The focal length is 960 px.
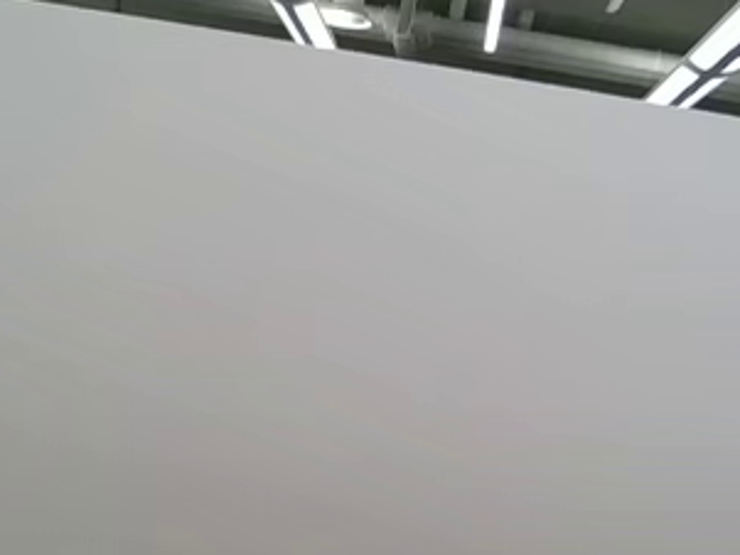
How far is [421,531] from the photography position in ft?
1.891

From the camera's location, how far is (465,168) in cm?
59.8

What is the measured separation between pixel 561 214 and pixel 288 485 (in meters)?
0.235

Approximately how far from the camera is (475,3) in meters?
4.911

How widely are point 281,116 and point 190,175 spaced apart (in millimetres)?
68

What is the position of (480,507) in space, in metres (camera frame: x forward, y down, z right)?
(0.577, 0.141, 0.068)

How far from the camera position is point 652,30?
15.930 feet

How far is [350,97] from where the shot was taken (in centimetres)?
60.7

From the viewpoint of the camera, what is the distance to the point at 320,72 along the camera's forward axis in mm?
610

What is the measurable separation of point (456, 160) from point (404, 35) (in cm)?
435.8

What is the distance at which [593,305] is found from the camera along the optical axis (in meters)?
0.585

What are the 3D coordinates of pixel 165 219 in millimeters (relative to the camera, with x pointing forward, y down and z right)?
(606, -36, -130)

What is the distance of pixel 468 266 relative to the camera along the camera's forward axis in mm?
591

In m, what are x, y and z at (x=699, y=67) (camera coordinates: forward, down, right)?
(3.751, -0.787, 1.240)

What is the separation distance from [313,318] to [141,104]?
0.177 meters

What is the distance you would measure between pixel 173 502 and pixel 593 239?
1.007 ft

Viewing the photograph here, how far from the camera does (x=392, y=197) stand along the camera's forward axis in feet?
1.965

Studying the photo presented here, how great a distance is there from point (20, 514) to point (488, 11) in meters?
4.663
